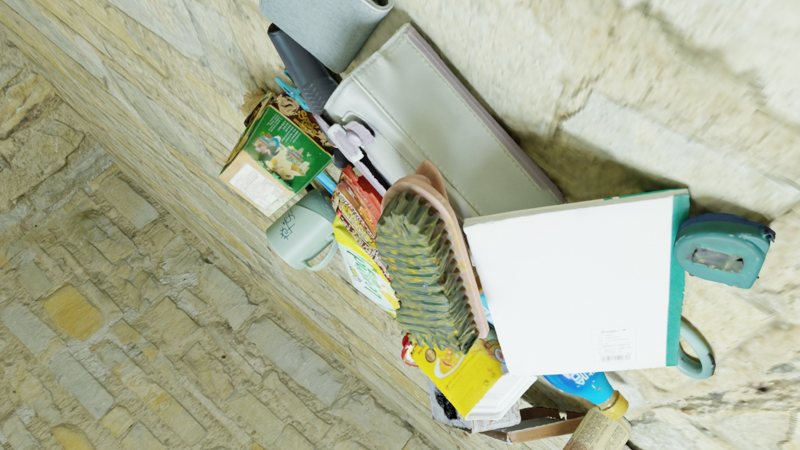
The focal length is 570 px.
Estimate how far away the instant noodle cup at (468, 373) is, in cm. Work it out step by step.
Edge pixels: (413, 342), (485, 420)
True span across the view ≈ 12.4 cm
Apparent span = sqrt((485 - 413)^2 + (420 - 342)^2) = 106 px
Depth = focal length * true span / apparent span = 570 * 12.4 / 106 = 66.7 cm
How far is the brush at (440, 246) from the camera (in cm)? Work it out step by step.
Edge pixels: (418, 167), (468, 351)
True span across the view ≈ 14.4 cm
Apparent span = sqrt((468 - 418)^2 + (351 - 167)^2) = 191 px
Depth = focal length * true span / apparent span = 570 * 14.4 / 191 = 43.0 cm
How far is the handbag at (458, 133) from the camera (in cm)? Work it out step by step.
Edge pixels: (398, 28), (555, 205)
True span across the view ≈ 20.7 cm
Apparent span = sqrt((555 - 398)^2 + (205 - 28)^2) = 237 px
Depth = focal length * true span / apparent span = 570 * 20.7 / 237 = 49.8 cm
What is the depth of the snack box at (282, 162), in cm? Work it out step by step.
Edge pixels: (311, 113), (242, 197)
True span across the view ≈ 13.2 cm
Apparent span = sqrt((311 - 242)^2 + (197 - 113)^2) = 109 px
Depth = focal length * true span / apparent span = 570 * 13.2 / 109 = 69.0 cm
